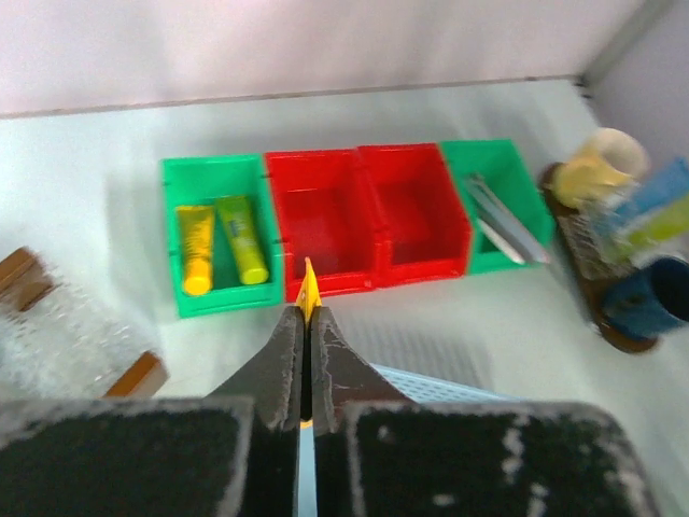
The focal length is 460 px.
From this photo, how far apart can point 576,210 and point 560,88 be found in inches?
12.77

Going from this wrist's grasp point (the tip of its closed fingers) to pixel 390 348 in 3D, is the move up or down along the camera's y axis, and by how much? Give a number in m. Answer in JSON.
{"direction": "down", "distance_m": 0.092}

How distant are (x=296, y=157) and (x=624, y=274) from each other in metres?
0.452

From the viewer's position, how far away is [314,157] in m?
0.589

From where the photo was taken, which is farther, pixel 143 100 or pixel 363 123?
pixel 363 123

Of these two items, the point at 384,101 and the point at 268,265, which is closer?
the point at 268,265

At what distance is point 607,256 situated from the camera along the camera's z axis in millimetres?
636

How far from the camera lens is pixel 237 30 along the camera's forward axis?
2.008ft

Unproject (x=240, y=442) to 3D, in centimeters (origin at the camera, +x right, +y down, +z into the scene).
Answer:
(-0.8, 1.5, 3.7)

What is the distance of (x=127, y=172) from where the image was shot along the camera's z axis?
60.1 cm

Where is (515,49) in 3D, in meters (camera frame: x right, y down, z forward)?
(0.295, -0.365, 0.821)

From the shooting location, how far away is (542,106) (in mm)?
862

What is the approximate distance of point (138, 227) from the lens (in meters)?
0.570

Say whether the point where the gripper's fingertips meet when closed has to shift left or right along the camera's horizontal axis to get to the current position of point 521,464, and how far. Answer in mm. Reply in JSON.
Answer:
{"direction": "right", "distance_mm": 23}

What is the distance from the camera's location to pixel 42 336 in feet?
1.592

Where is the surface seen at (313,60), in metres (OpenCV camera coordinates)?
(-0.048, -0.299, 0.699)

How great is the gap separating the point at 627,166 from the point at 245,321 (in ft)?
1.839

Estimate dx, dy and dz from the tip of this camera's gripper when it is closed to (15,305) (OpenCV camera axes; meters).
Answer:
(-0.319, 0.028, 0.292)

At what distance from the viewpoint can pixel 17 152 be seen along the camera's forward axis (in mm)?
575

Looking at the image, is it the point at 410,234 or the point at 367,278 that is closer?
the point at 367,278

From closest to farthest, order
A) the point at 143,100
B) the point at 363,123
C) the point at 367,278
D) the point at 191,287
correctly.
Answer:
the point at 191,287
the point at 367,278
the point at 143,100
the point at 363,123

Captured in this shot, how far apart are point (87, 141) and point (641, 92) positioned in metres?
0.932

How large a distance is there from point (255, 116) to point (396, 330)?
38.0 centimetres

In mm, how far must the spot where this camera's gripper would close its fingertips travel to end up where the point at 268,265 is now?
388

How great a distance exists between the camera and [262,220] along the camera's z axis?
54.3cm

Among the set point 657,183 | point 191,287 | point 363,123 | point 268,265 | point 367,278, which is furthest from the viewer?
point 363,123

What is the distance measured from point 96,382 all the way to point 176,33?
442 mm
